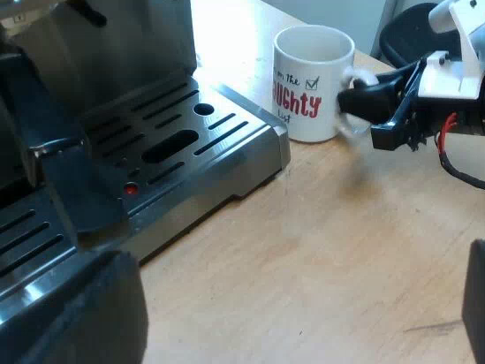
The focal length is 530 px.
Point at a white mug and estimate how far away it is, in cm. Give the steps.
Position in the image: (313, 68)
Endpoints: (325, 26), (325, 140)
Size in the image = 140 − 26 = 114 px
Physical size ≈ 11.7 cm
Distance from the camera = focal length × physical size / size in the image = 530 × 11.7 / 114 = 54.4 cm
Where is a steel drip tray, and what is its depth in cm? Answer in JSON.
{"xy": [178, 142], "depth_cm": 45.5}
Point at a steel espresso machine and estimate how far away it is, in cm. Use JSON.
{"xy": [115, 138], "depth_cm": 44.3}
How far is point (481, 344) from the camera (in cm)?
11.2
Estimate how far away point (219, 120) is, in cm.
47.9
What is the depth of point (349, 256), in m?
0.460
